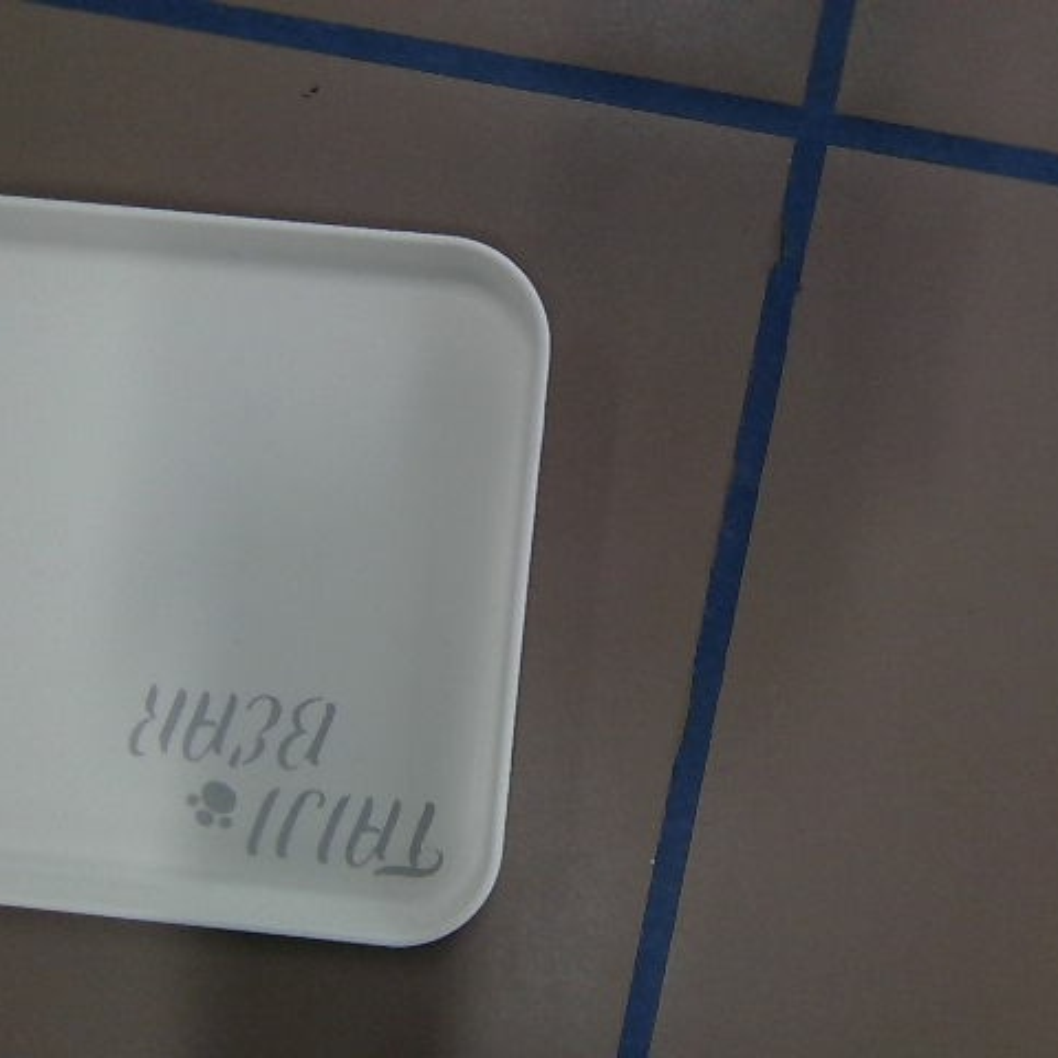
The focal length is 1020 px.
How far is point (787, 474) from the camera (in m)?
0.328
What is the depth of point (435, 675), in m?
0.331
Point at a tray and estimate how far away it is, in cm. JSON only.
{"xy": [254, 483], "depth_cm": 32.9}
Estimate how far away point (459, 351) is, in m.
0.326
